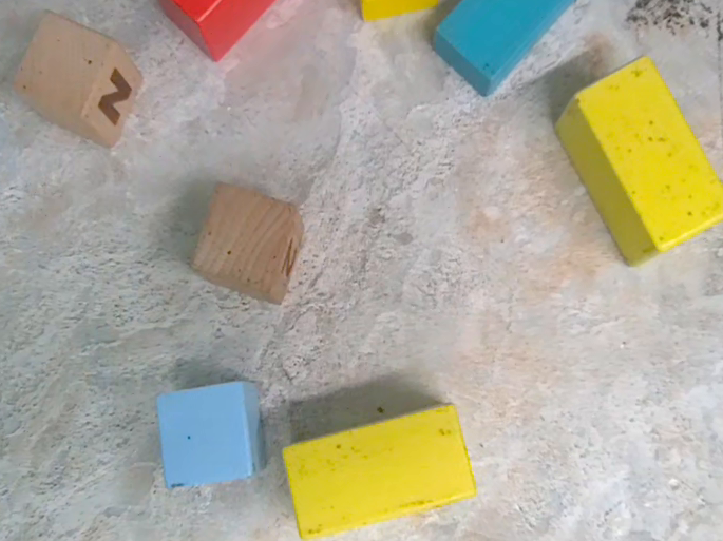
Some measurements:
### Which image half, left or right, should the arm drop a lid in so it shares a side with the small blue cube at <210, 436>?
left

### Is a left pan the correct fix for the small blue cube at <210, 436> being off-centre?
yes

